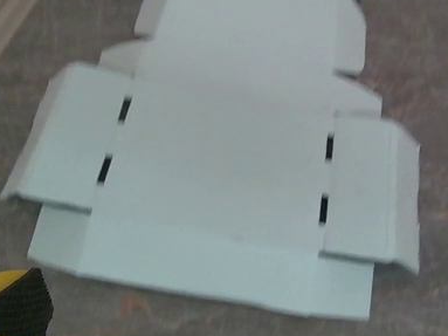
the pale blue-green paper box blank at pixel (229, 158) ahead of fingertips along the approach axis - 200 mm
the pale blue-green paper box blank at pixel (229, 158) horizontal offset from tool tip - 28 mm left
